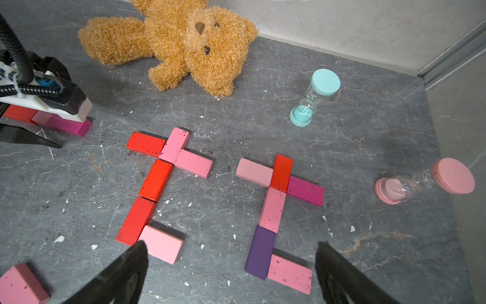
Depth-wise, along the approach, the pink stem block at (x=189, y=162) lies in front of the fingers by 7.4 inches.
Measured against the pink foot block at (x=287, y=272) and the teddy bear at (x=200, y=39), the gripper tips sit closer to the pink foot block.
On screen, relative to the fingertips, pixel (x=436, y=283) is lower.
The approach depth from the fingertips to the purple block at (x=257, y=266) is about 3.3 inches.
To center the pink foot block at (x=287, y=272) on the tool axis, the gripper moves 2.9 inches to the right and 6.3 inches down.
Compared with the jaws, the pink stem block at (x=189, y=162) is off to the left.
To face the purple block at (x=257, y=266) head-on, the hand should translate 1.2 inches to the right and 6.0 inches down.
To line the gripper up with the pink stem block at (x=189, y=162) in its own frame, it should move 3.0 inches to the left and 2.1 inches down.
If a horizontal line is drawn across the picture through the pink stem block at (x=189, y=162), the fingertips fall below it.
